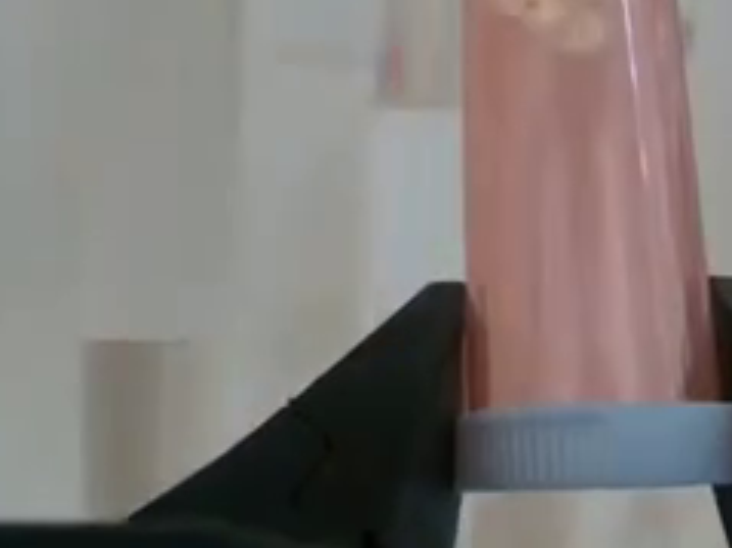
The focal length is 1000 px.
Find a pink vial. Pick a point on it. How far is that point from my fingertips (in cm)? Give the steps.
Where the fingertips would meet: at (583, 327), depth ~ 10.9 cm
Pink vial: at (598, 411), depth ~ 8.3 cm
Forward = object depth - fingertip depth = 8.3 - 10.9 = -2.6 cm
Right of the fingertips ~ -0.1 cm
Down from the fingertips ~ 0.3 cm
Total distance = sqrt(forward**2 + right**2 + down**2) = sqrt((-2.6)**2 + (-0.1)**2 + 0.3**2) = 2.6 cm
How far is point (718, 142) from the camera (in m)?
0.354
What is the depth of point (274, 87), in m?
0.312
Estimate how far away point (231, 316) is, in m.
0.326
